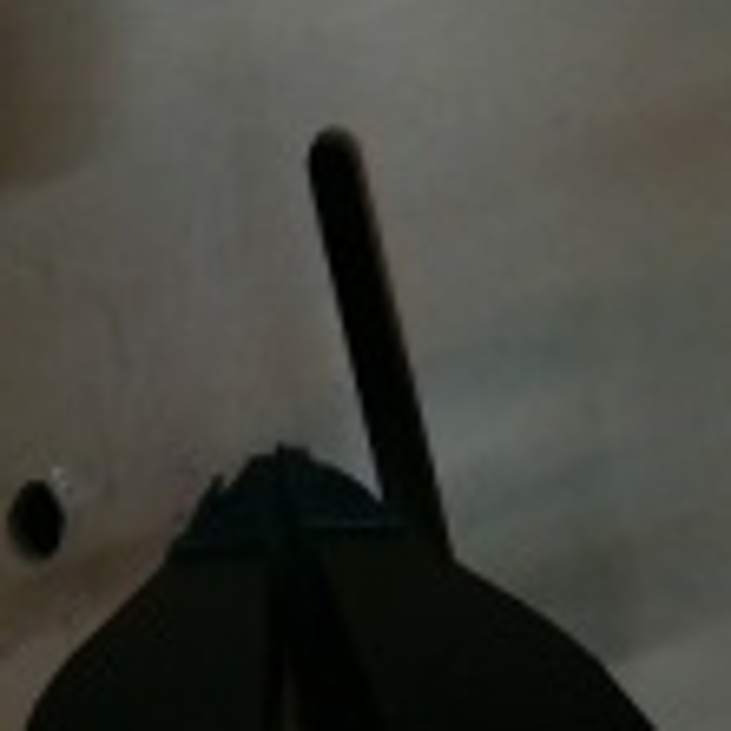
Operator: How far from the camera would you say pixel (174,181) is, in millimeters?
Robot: It's roughly 158 mm from the lens.
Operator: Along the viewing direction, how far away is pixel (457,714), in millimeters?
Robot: Maybe 83 mm.
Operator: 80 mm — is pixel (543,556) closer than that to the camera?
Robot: nope
